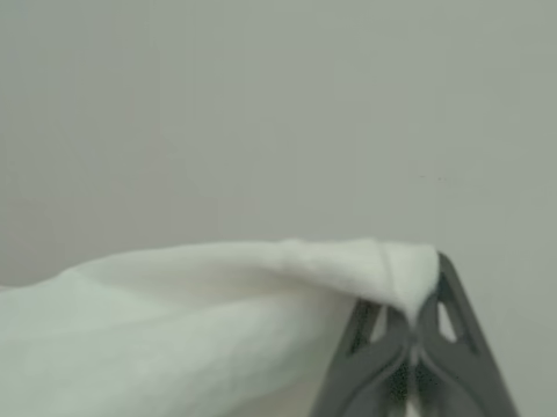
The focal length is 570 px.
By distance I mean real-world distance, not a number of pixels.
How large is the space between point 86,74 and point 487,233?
270 mm

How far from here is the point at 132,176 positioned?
390 millimetres

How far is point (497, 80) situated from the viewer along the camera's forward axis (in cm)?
33.1

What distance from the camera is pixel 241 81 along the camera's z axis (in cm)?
36.8

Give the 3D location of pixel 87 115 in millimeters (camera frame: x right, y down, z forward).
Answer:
(-116, -58, 392)

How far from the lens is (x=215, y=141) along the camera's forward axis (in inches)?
14.77

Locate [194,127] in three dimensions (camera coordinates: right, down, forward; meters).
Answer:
(-0.050, -0.050, 0.377)

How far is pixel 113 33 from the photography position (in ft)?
1.257

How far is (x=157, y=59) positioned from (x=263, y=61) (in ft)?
0.218

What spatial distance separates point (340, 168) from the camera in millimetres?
359

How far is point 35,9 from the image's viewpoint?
15.53 inches

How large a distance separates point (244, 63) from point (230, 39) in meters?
0.016

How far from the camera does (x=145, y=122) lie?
384 millimetres

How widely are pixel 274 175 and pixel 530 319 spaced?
18.9 cm

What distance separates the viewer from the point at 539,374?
0.341 metres

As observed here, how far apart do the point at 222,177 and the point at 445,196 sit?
0.463ft

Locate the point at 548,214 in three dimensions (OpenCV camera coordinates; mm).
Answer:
(166, 3, 329)
